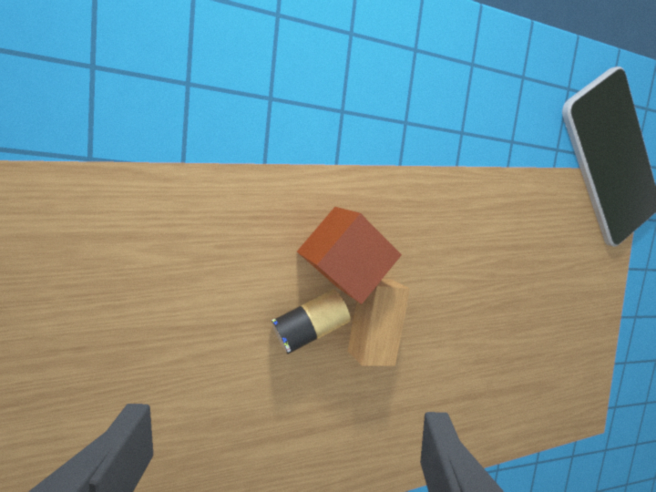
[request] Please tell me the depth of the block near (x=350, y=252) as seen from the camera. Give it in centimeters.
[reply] Roughly 28.0 cm.
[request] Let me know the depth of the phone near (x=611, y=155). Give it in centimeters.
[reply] Roughly 39.7 cm.
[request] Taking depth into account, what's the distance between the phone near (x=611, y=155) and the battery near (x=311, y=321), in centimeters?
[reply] Roughly 31.5 cm.
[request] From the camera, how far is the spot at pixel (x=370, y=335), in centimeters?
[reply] Roughly 31.6 cm.
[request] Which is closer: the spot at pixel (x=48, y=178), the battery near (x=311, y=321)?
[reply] The spot at pixel (x=48, y=178).
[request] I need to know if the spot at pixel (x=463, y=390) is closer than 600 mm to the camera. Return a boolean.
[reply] True
